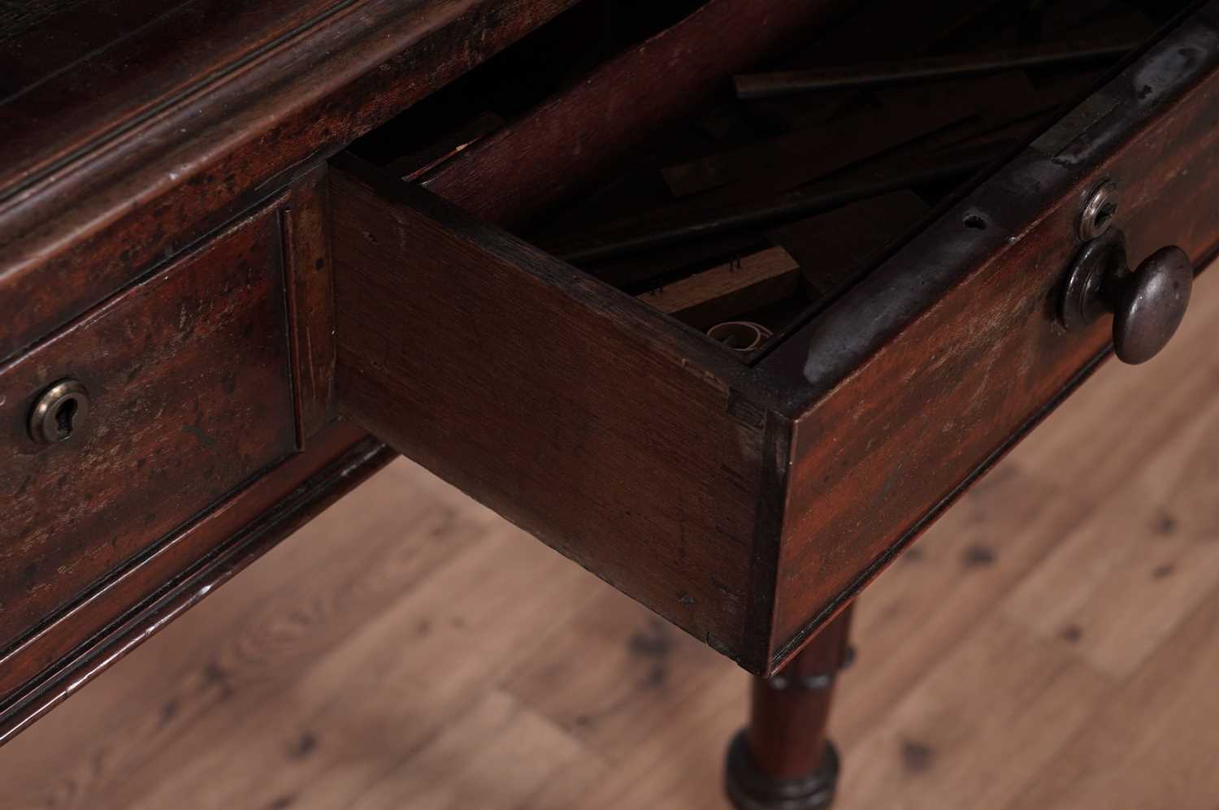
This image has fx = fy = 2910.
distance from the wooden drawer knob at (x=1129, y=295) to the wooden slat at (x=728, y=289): 14.5 cm
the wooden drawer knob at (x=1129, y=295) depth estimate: 104.3 cm
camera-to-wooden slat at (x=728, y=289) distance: 106.9 cm
